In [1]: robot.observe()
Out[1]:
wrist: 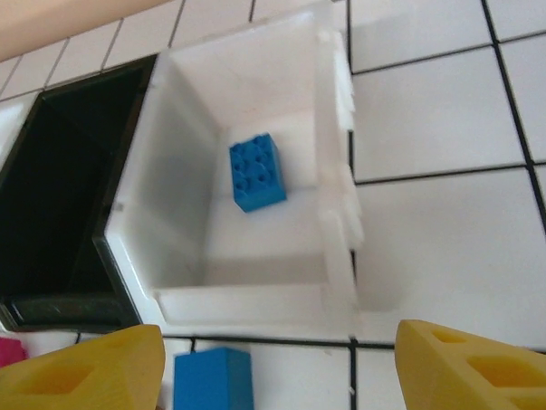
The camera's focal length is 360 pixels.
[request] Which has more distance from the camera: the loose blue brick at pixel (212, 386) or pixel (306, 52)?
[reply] Pixel (306, 52)
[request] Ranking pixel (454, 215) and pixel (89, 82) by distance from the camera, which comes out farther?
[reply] Pixel (89, 82)
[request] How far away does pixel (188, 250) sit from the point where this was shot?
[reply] 23.1 centimetres
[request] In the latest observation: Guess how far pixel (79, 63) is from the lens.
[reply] 46.2 centimetres
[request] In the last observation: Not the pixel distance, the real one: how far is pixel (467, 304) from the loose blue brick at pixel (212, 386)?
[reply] 13.5 centimetres
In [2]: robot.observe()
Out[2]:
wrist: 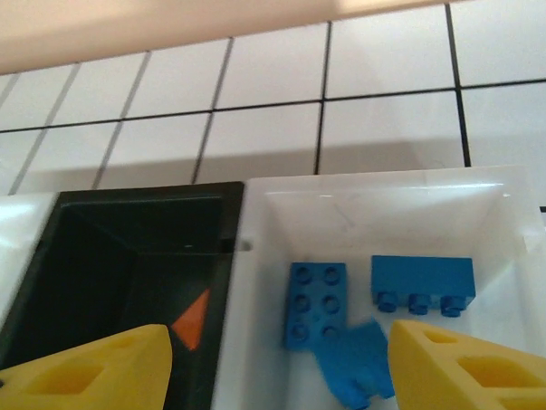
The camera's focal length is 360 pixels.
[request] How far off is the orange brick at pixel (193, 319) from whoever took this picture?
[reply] 19.8 centimetres
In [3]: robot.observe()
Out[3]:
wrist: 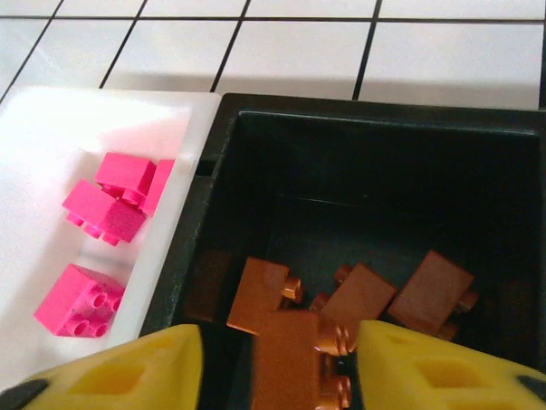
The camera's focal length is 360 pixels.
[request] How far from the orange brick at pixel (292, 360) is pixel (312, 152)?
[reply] 8.2 centimetres
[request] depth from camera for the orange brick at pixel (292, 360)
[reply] 13.0 centimetres
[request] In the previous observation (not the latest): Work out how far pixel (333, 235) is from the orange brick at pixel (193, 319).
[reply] 9.1 centimetres
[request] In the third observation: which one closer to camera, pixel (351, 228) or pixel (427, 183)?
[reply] Pixel (427, 183)
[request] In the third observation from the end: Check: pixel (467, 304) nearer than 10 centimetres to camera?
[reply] No
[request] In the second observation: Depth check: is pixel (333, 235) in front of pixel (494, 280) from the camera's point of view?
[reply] No
